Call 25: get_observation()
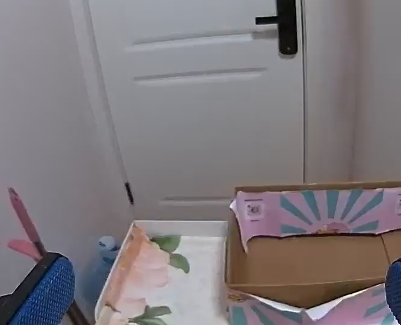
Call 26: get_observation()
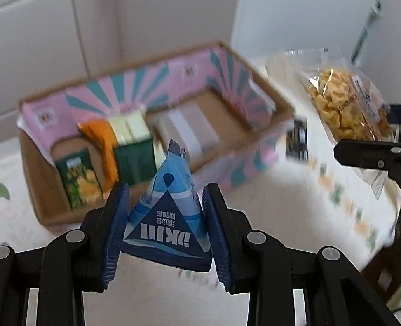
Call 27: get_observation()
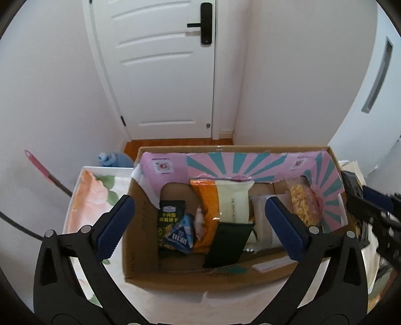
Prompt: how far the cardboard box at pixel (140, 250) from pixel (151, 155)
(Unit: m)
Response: 0.13 m

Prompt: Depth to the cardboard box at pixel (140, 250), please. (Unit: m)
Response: 0.15 m

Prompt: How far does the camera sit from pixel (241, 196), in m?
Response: 0.21 m

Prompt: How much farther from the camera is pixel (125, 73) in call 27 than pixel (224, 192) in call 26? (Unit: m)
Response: 0.51 m

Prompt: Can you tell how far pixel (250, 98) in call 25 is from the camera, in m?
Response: 1.31 m

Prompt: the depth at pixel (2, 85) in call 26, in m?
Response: 0.88 m

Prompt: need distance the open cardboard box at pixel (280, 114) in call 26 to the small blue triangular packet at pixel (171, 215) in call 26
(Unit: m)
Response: 0.26 m

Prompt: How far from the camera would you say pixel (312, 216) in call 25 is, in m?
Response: 0.51 m

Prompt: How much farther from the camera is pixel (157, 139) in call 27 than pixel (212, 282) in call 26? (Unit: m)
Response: 1.10 m

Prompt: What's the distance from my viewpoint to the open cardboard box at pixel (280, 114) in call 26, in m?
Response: 0.32 m

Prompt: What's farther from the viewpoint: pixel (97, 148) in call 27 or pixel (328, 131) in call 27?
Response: pixel (97, 148) in call 27

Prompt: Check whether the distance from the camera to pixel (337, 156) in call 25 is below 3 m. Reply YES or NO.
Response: YES

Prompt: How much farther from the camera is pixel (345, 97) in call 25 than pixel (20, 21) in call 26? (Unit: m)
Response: 0.53 m

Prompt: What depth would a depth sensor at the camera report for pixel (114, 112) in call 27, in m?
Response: 1.08 m

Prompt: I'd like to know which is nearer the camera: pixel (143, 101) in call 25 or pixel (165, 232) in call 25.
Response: pixel (165, 232) in call 25

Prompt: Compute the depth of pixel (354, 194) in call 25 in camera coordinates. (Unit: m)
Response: 0.48 m

